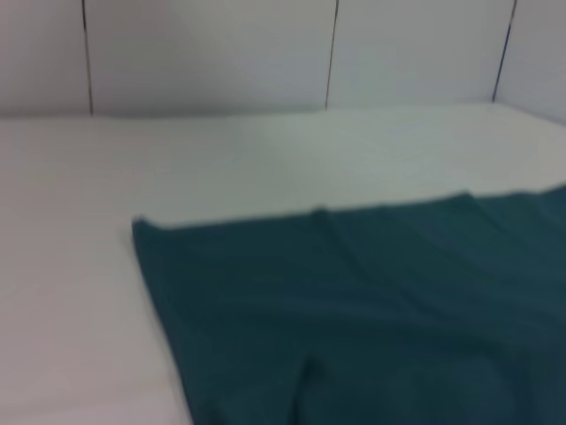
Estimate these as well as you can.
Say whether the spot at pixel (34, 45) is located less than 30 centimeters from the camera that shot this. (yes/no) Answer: No.
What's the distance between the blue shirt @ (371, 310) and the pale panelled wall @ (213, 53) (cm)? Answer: 56.2 centimeters.
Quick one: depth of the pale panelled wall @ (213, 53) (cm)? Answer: 83.0 centimeters.
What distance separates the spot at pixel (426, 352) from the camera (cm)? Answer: 36.0 centimeters.
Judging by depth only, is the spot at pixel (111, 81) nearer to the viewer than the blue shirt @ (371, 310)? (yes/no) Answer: No.
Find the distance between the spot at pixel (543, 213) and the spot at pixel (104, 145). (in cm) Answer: 52.6 centimeters.
